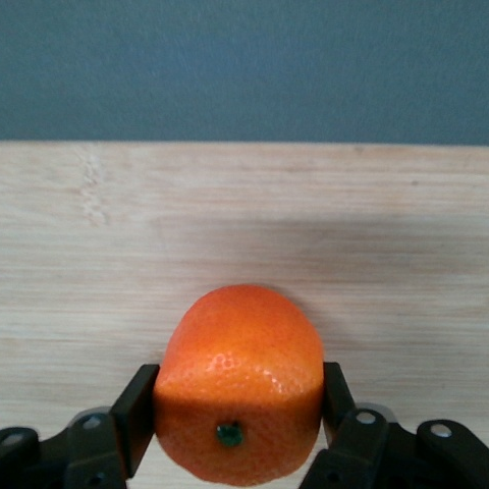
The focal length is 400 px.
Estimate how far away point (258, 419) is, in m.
0.127
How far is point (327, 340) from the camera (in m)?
0.182
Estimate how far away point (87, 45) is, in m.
0.162
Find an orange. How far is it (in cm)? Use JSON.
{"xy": [239, 395], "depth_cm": 12.5}
